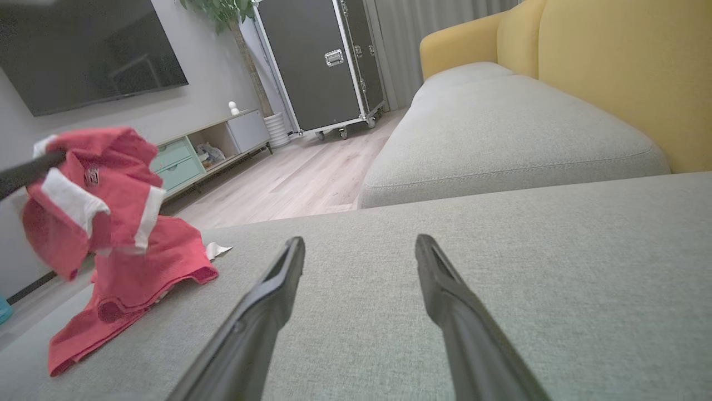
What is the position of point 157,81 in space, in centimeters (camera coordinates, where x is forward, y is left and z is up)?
(212.4, 158.2, 112.3)

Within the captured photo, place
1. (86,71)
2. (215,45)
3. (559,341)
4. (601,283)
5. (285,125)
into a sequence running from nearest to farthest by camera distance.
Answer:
(559,341) → (601,283) → (86,71) → (215,45) → (285,125)

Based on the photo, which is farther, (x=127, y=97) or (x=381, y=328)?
(x=127, y=97)

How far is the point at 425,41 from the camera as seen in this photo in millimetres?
2341

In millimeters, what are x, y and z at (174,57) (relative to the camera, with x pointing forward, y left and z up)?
(2271, 1542, 1404)

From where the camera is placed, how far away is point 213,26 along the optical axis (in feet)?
9.009

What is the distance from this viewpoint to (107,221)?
256 millimetres

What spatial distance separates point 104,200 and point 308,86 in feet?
8.258

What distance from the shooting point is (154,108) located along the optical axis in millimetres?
2174

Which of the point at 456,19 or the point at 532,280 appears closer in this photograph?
the point at 532,280

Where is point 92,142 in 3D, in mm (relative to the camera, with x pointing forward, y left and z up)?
(294, 294, 89)

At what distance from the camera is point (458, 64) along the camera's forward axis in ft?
7.461

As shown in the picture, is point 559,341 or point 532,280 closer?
point 559,341

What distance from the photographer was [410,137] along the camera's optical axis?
0.727 meters

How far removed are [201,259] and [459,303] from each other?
1.226ft

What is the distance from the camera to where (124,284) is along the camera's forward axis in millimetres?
310

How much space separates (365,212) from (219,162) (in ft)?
8.278

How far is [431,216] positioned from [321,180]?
4.963 feet

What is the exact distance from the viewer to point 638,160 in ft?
1.417

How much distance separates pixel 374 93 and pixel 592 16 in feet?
7.655

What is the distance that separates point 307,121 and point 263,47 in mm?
1410

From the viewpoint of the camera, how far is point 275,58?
2.424m

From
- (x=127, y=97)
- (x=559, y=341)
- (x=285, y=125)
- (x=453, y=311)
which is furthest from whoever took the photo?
(x=285, y=125)
